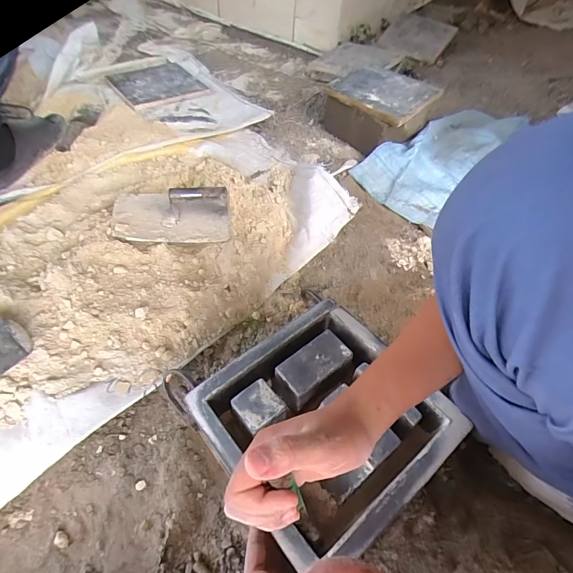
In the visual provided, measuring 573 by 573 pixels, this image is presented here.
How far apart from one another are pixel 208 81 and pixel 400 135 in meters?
0.620

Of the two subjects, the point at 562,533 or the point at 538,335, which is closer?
the point at 538,335

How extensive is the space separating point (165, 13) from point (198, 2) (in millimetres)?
134

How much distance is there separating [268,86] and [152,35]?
464 millimetres

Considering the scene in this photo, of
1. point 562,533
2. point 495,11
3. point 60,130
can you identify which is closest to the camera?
point 562,533

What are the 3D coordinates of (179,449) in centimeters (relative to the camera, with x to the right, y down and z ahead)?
(-14.8, 22.4, 50.2)

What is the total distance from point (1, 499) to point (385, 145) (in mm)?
992

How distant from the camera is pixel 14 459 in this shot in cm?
47.6

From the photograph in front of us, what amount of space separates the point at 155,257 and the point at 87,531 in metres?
0.416

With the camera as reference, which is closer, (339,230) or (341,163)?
(339,230)

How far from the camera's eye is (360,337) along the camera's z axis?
48.7 centimetres

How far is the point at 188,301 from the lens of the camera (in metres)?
0.613

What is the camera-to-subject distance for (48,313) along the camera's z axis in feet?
1.917

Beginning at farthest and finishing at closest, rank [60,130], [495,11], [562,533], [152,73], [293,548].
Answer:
[495,11] → [152,73] → [60,130] → [562,533] → [293,548]

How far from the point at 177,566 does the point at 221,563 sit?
0.051 meters

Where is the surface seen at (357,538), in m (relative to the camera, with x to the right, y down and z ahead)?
(0.068, 0.241, 0.349)

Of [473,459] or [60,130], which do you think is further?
[60,130]

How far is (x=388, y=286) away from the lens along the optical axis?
2.340 ft

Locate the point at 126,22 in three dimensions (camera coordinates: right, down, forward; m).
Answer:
(-0.549, -0.907, 1.254)

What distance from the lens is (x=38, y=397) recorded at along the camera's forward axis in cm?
51.3

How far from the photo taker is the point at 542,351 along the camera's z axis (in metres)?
0.173

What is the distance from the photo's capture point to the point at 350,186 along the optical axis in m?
0.885

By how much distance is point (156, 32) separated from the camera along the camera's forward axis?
1.280 m
